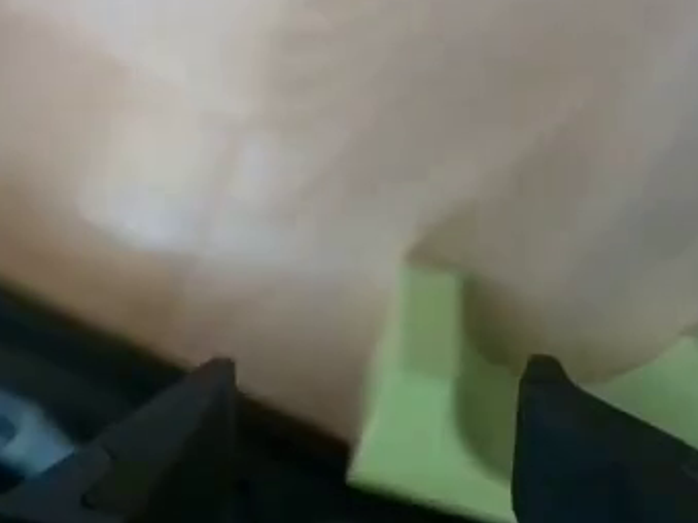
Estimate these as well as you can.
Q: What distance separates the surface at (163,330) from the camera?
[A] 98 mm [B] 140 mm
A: B
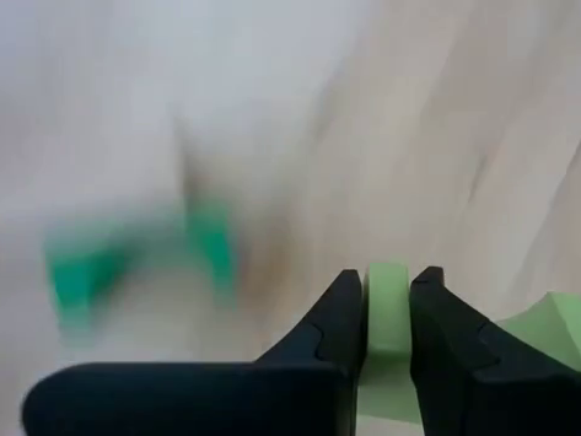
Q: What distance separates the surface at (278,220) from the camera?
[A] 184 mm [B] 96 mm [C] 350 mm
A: A
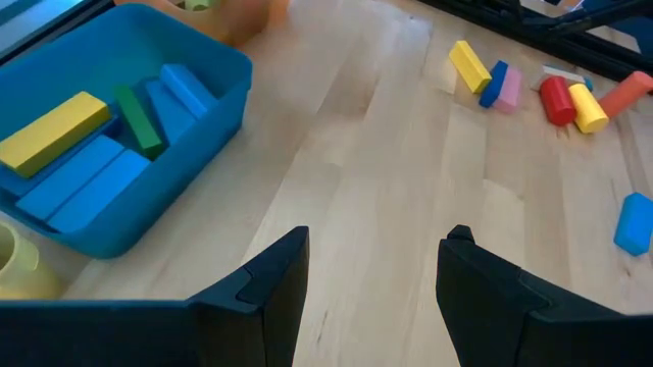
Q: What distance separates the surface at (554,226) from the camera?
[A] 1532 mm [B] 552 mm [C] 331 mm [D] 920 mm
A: C
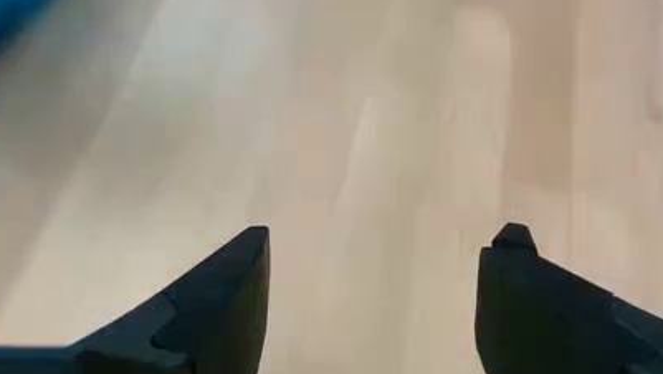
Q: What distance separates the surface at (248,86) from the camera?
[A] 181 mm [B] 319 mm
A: B
